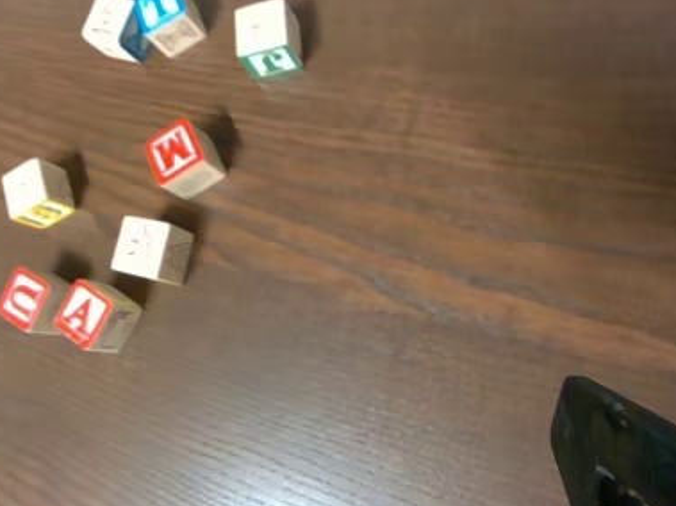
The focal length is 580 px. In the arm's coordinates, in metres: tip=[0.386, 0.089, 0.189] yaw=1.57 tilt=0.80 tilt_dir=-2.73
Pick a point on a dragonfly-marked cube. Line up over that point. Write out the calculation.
Dragonfly-marked cube: pixel (166, 13)
Where the gripper would land: (414, 405)
Offset right in the image ≈ -0.124 m
Offset up in the image ≈ 0.221 m
Image right, in the arm's axes = (cos(yaw), sin(yaw)) = (cos(1.57), sin(1.57)) = (0.001, 1.000)
Image up, in the arm's axes = (-sin(yaw), cos(yaw)) = (-1.000, 0.001)
Move = offset right * image right + offset up * image up = -0.124 * (0.001, 1.000) + 0.221 * (-1.000, 0.001) = (-0.221, -0.124) m
Goal = tip + move = (0.386, 0.089) + (-0.221, -0.124) = (0.165, -0.035) m
Distance to move = sqrt((-0.221)^2 + (-0.124)^2) = 0.253 m
Lined up to begin with (within 0.02 m)? 0.253 >= 0.02, so no
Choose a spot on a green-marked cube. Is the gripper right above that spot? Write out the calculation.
Green-marked cube: pixel (266, 24)
Where the gripper would land: (414, 405)
Offset right in the image ≈ -0.061 m
Offset up in the image ≈ 0.198 m
Image right, in the arm's axes = (cos(yaw), sin(yaw)) = (cos(1.57), sin(1.57)) = (0.001, 1.000)
Image up, in the arm's axes = (-sin(yaw), cos(yaw)) = (-1.000, 0.001)
Move = offset right * image right + offset up * image up = -0.061 * (0.001, 1.000) + 0.198 * (-1.000, 0.001) = (-0.198, -0.061) m
Goal = tip + move = (0.386, 0.089) + (-0.198, -0.061) = (0.188, 0.028) m
Distance to move = sqrt((-0.198)^2 + (-0.061)^2) = 0.207 m
Lined up (within 0.02 m)? 0.207 >= 0.02, so no
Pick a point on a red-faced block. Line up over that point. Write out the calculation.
Red-faced block: pixel (32, 293)
Where the gripper would land: (414, 405)
Offset right in the image ≈ -0.208 m
Offset up in the image ≈ 0.059 m
Image right, in the arm's axes = (cos(yaw), sin(yaw)) = (cos(1.57), sin(1.57)) = (0.001, 1.000)
Image up, in the arm's axes = (-sin(yaw), cos(yaw)) = (-1.000, 0.001)
Move = offset right * image right + offset up * image up = -0.208 * (0.001, 1.000) + 0.059 * (-1.000, 0.001) = (-0.059, -0.208) m
Goal = tip + move = (0.386, 0.089) + (-0.059, -0.208) = (0.327, -0.119) m
Distance to move = sqrt((-0.059)^2 + (-0.208)^2) = 0.216 m
Lined up to begin with (within 0.02 m)? 0.216 >= 0.02, so no
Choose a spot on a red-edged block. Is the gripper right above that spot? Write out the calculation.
Red-edged block: pixel (95, 319)
Where the gripper would land: (414, 405)
Offset right in the image ≈ -0.163 m
Offset up in the image ≈ 0.042 m
Image right, in the arm's axes = (cos(yaw), sin(yaw)) = (cos(1.57), sin(1.57)) = (0.001, 1.000)
Image up, in the arm's axes = (-sin(yaw), cos(yaw)) = (-1.000, 0.001)
Move = offset right * image right + offset up * image up = -0.163 * (0.001, 1.000) + 0.042 * (-1.000, 0.001) = (-0.042, -0.163) m
Goal = tip + move = (0.386, 0.089) + (-0.042, -0.163) = (0.344, -0.074) m
Distance to move = sqrt((-0.042)^2 + (-0.163)^2) = 0.168 m
Lined up (within 0.02 m)? 0.168 >= 0.02, so no
